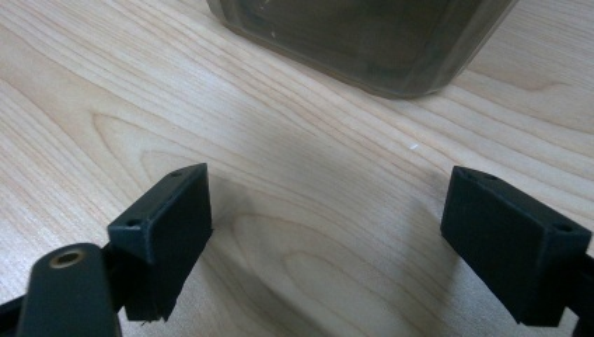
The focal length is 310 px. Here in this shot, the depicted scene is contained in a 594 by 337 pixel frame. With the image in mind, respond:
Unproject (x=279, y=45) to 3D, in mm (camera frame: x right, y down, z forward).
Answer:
(-8, -55, 138)

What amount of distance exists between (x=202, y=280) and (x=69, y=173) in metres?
0.066

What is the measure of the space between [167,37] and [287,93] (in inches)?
2.71

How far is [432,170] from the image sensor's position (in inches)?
4.38

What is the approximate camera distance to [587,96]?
12.8 cm

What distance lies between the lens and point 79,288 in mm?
50

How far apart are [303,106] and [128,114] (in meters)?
0.072

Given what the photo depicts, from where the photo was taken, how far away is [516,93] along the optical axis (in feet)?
0.423

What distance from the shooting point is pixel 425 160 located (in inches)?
4.46

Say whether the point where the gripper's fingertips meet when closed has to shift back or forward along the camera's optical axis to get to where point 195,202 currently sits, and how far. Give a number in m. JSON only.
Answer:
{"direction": "back", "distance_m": 0.033}

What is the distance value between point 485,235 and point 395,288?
3.2 centimetres

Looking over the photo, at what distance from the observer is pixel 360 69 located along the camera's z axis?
0.123m

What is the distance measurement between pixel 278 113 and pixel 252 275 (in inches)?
2.50

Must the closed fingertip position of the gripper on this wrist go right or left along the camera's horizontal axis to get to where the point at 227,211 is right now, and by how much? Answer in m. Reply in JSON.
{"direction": "left", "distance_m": 0.032}

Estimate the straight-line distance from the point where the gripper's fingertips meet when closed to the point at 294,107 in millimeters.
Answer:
35

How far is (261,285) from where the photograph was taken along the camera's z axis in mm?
93

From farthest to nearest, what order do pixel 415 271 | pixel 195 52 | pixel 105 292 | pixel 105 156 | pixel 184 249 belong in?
pixel 195 52 > pixel 105 156 > pixel 415 271 > pixel 184 249 > pixel 105 292

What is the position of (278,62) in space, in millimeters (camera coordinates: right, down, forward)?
(-8, -48, 138)

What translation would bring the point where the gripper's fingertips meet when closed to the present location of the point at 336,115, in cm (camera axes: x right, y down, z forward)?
(0.7, -2.8, 1.1)

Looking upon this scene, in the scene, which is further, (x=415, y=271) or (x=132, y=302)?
(x=415, y=271)

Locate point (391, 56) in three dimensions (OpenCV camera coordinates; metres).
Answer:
(0.035, -0.041, 0.111)

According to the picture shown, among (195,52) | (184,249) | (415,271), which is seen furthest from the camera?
(195,52)

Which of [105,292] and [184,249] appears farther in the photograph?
[184,249]

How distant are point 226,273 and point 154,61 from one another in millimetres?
102

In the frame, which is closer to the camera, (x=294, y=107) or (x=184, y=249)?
(x=184, y=249)

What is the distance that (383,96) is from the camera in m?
0.128

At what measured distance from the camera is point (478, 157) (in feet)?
0.374
